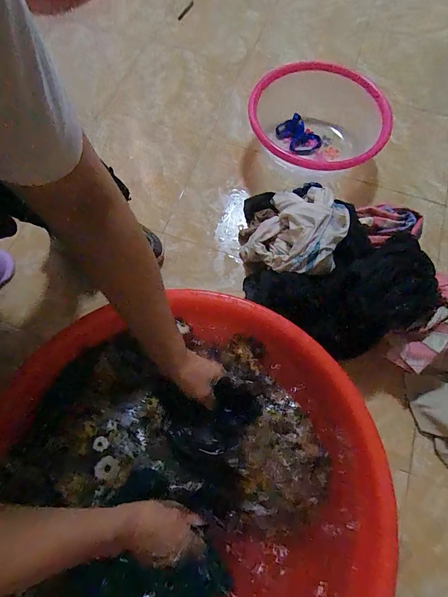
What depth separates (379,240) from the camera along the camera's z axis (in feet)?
2.03

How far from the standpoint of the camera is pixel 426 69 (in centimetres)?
102.2

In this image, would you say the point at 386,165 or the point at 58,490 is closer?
the point at 58,490

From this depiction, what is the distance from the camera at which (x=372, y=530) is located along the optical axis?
404 millimetres

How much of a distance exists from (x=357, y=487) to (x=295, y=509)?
8.7 centimetres

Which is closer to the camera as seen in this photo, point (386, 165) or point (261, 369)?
point (261, 369)

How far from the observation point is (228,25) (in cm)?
108.0

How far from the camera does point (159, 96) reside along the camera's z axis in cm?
94.8

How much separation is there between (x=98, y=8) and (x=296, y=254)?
1.31 m

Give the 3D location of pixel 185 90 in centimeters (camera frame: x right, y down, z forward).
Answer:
(-11.2, -60.3, 93.6)

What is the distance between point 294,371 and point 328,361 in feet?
0.17

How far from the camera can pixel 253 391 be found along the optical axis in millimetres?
483

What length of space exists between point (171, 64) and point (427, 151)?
792 millimetres

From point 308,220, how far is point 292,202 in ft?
0.30

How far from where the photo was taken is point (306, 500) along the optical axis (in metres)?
0.44

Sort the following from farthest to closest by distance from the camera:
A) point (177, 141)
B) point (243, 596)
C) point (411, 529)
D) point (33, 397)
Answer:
point (177, 141), point (411, 529), point (33, 397), point (243, 596)

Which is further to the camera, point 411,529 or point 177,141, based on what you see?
point 177,141

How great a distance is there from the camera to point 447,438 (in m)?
0.57

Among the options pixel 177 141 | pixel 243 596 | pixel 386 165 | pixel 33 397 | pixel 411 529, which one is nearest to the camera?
pixel 243 596

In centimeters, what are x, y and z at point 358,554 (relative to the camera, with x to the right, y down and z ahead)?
(16.7, 31.6, 40.0)

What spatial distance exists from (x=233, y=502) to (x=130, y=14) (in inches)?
59.67

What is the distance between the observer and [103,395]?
0.47 meters

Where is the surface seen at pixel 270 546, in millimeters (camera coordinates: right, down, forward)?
(60, 318, 414)
